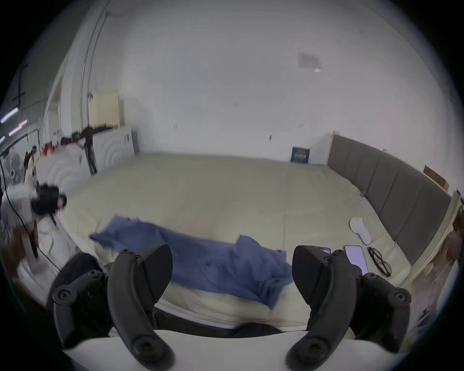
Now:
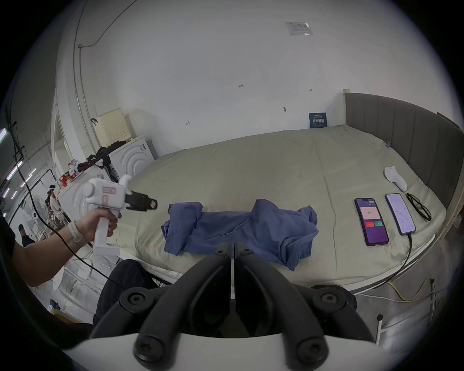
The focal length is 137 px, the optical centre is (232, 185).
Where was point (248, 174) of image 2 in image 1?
[212, 197]
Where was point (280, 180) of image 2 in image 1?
[241, 211]
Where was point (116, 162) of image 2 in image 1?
[97, 147]
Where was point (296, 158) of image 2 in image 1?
[264, 192]
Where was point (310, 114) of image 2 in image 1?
[294, 148]
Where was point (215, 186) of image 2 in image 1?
[178, 202]
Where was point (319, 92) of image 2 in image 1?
[309, 129]
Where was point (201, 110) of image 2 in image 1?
[191, 118]
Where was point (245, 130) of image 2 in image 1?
[227, 148]
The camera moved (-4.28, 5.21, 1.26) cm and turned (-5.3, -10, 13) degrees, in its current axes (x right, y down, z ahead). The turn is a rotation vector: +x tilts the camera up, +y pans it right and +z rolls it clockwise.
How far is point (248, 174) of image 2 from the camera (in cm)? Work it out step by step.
Same point in image 1: (212, 197)
Lens distortion: small
With the camera's turn undone = (212, 197) rotated by (5.3, 10, -13) degrees = (238, 186)
Disparity in y = 186 - 174 = 12 px
Pixels from centre = 186 - 185 = 1 px
Depth = (focal length * move down - pixels from centre * move ahead) / disparity = (137 * 5.21 - 1 * 1.26) / 12 = (713.77 - 1.26) / 12 = 712.51 / 12 = 59.4 cm
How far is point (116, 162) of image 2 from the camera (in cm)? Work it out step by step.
Same point in image 1: (97, 147)
Lens distortion: too large to triangulate
Depth by eye: about 102.4 cm
